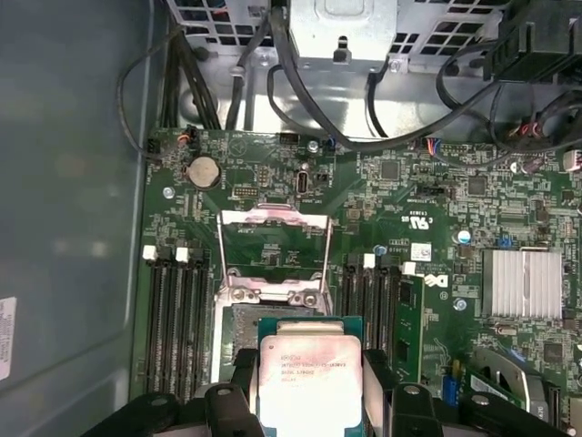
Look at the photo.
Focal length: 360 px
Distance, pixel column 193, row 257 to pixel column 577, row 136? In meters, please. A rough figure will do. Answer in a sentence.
The real-world distance between pixel column 193, row 257 and pixel column 577, row 136 is approximately 0.26 m.
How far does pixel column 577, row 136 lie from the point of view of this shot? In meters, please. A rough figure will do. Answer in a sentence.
Seen from the camera, pixel column 577, row 136 lies at a depth of 0.24 m.
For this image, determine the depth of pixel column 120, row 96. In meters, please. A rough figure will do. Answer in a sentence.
Along the camera's viewing axis, pixel column 120, row 96 is 0.20 m out.
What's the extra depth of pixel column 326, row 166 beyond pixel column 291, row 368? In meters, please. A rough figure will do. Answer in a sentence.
Measured from the camera, pixel column 326, row 166 sits behind pixel column 291, row 368 by 0.09 m.
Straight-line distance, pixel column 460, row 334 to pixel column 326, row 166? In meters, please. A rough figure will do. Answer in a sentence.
In the real scene, pixel column 460, row 334 and pixel column 326, row 166 are separated by 0.14 m, point to point.
